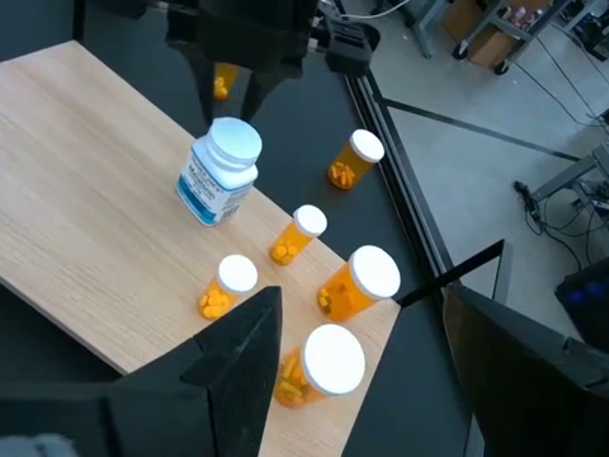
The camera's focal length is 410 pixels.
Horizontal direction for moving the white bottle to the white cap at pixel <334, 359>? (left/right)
right

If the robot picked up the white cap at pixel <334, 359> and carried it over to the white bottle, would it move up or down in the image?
up

